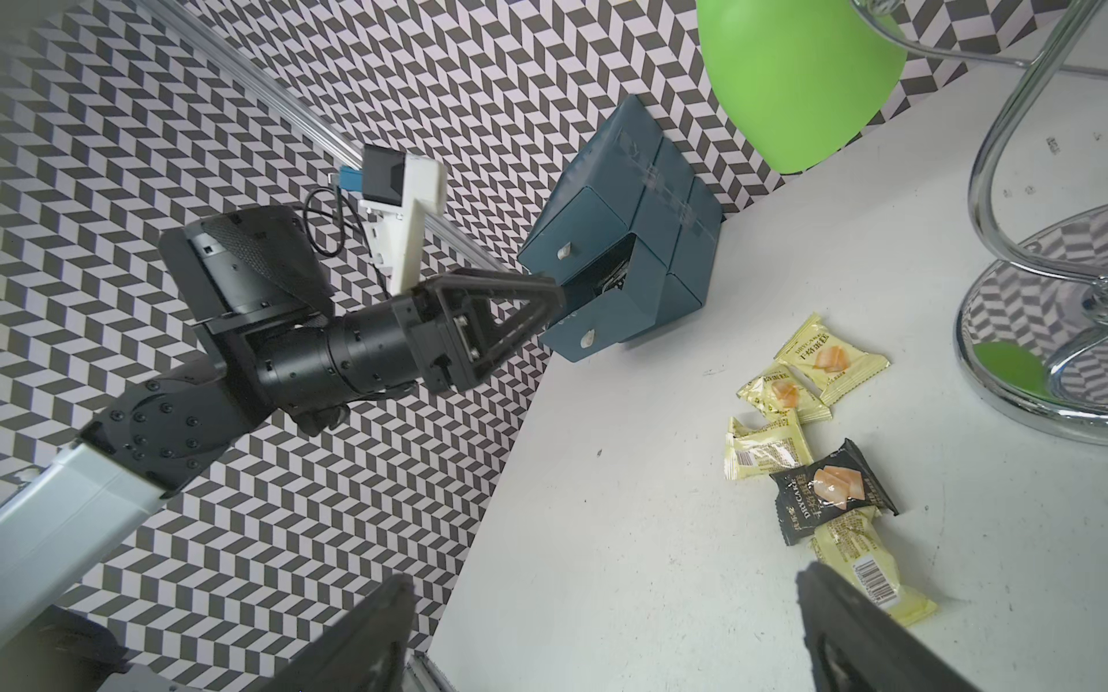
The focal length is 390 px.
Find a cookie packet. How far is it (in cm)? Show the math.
Location: (833, 364)
Edges: (798, 329), (858, 384)
Span in the image = √((858 − 798)² + (384 − 329)²) = 81 px
Physical span ≈ 7.0 cm
Depth = focal length × physical span ÷ span in the image = 390 × 7.0 ÷ 81 = 33.7 cm
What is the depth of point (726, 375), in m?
0.425
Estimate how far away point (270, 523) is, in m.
0.640
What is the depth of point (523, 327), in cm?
27.4
